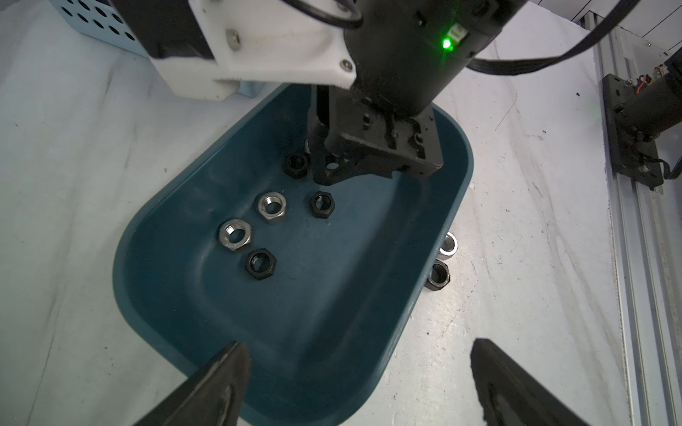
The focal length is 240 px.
To hold on to the silver nut at <231, 237> for as long as possible while panning, which way should the camera go, right or left?
(1) left (2) right
(1) left
If the camera pans right, does the silver nut at <231, 237> leave the frame earlier or later than whatever is at the centre right now?
(1) later (2) earlier
(2) earlier
If this photo were rotated a quarter turn clockwise, which part would the light blue perforated basket at <91, 16> end up in, top or bottom?
(1) top (2) bottom
(1) top
Which direction, left or right, do you sweep the black nut at <261, 262> to get it closer to the gripper, as the camera sees it?
(1) right (2) left
(1) right
